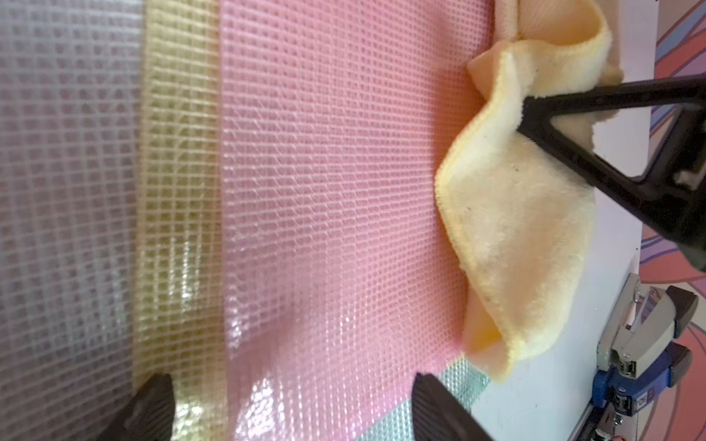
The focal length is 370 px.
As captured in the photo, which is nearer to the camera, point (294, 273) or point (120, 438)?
point (120, 438)

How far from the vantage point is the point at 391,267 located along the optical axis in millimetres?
150

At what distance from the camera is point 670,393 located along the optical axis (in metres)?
0.67

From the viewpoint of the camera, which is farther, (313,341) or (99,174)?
(313,341)

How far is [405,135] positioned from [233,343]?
0.09m

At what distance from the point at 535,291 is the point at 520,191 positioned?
4.4cm

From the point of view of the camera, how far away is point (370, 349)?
0.497 feet

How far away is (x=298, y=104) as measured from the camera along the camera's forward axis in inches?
4.08

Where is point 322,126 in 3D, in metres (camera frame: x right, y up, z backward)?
(-0.010, 0.028, -0.112)

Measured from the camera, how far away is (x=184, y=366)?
95 mm

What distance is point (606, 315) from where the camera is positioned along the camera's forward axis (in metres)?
0.48

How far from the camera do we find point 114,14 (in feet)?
0.22

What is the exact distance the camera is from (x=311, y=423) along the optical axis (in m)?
0.13

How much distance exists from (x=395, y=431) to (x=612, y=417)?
1.410 ft

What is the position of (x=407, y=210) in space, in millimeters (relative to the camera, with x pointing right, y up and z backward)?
(20, 4, -151)

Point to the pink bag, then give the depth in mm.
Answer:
(329, 151), 116 mm

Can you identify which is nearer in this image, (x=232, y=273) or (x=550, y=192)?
(x=232, y=273)

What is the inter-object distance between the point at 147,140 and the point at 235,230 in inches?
1.30
